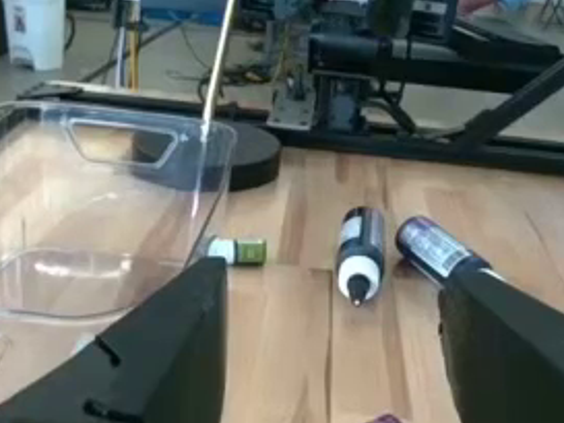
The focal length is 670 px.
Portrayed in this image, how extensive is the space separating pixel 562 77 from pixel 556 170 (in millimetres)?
109

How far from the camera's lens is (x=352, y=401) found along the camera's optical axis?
1.220 feet

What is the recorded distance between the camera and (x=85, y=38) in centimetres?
416.5

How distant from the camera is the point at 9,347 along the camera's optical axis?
0.974ft

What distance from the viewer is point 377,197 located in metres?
0.644

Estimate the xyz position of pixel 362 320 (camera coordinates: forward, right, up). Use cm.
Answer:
(44.3, 5.3, -7.1)

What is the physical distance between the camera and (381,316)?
450 millimetres

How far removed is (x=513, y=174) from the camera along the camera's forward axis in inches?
29.04

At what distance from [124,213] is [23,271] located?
3.33 inches

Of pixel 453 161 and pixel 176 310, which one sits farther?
pixel 453 161

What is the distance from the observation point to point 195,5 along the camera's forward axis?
3.918 feet

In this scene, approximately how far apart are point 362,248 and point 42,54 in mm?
3722

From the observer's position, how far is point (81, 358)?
7.2cm

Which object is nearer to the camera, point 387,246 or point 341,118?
point 387,246

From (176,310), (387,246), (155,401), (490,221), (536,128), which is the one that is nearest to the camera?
(155,401)

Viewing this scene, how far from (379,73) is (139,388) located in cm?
73.7

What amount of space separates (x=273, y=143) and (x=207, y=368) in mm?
622

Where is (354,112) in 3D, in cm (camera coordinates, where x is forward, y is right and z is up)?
(78.5, 8.5, 11.7)

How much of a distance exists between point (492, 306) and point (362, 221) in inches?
16.99

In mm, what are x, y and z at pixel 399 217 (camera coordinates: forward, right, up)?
(604, 106, -5)

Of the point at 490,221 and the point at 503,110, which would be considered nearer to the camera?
the point at 490,221

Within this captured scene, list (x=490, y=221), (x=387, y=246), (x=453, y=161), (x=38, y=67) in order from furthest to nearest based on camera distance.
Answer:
(x=38, y=67) → (x=453, y=161) → (x=490, y=221) → (x=387, y=246)

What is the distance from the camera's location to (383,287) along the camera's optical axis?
48.4 cm
